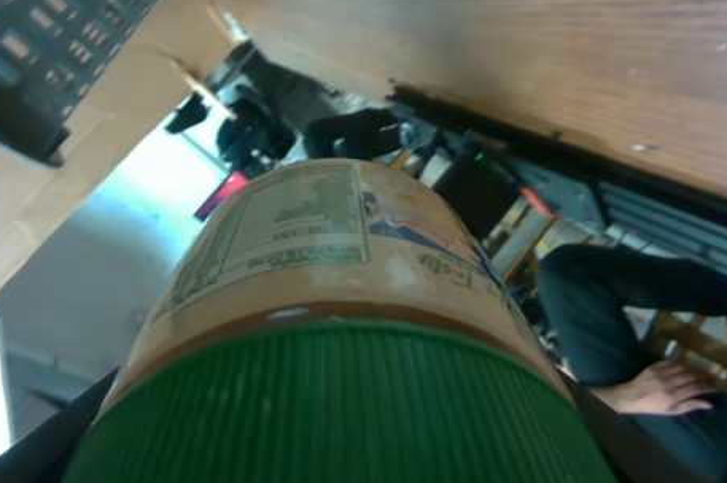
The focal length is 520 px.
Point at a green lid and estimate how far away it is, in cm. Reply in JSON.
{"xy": [344, 401], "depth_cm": 5.5}
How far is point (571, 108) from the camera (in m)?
0.35
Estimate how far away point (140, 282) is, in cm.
404.3
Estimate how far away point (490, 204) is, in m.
0.45
